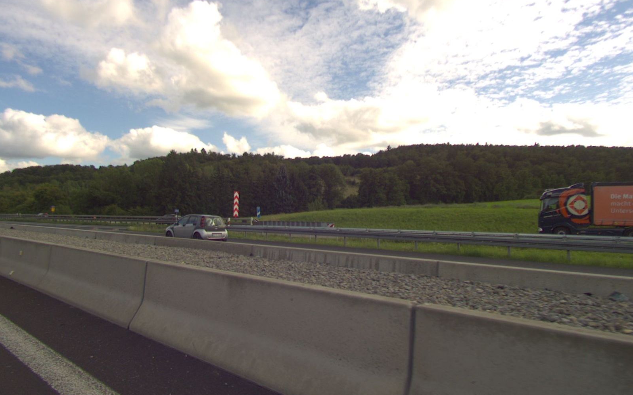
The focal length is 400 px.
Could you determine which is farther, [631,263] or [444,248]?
[444,248]

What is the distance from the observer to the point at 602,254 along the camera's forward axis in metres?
17.1

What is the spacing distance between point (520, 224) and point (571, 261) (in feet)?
92.3

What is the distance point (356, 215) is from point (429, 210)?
30.5ft

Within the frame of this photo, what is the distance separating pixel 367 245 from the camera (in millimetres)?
21339

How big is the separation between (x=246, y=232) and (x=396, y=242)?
30.8 ft

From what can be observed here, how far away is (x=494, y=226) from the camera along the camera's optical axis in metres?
41.6

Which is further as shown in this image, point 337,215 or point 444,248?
point 337,215

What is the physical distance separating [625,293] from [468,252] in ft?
45.0

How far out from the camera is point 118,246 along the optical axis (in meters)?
9.00

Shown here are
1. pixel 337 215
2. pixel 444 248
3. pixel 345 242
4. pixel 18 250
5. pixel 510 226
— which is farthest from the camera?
pixel 337 215

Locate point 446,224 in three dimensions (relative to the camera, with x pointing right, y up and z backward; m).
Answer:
(14.36, -2.84, -44.79)

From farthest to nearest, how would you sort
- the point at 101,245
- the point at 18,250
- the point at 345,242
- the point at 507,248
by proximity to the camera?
the point at 345,242, the point at 507,248, the point at 101,245, the point at 18,250

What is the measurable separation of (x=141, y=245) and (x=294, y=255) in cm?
649

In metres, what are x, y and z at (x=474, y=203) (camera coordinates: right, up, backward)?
(23.63, -0.89, -60.82)

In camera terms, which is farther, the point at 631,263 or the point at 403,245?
the point at 403,245

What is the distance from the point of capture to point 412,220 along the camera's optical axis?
47.4 metres

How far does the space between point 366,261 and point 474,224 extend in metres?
33.2

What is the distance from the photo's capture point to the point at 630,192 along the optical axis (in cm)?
2734

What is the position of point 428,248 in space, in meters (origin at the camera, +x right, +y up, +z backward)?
(5.55, -2.44, -20.01)

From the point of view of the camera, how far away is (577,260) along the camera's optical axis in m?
15.2

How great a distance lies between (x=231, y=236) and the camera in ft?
56.7

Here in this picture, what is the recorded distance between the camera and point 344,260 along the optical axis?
1377 cm
